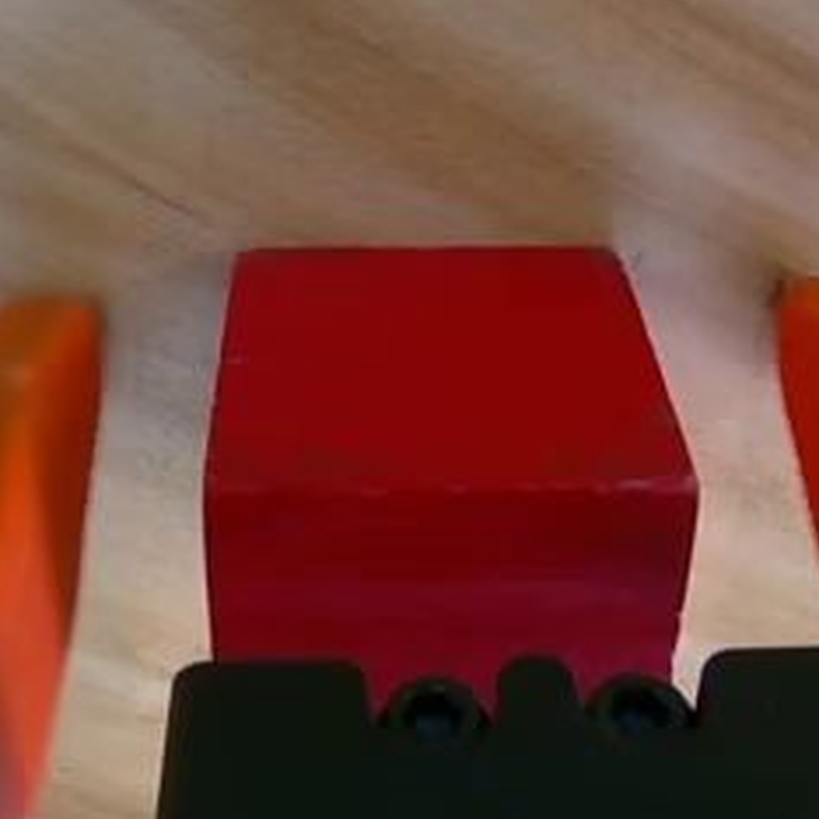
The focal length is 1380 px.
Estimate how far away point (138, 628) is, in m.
0.17
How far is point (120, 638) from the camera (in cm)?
17.0
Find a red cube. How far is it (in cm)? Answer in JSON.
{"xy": [449, 477], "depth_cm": 10.9}
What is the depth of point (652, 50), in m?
0.13
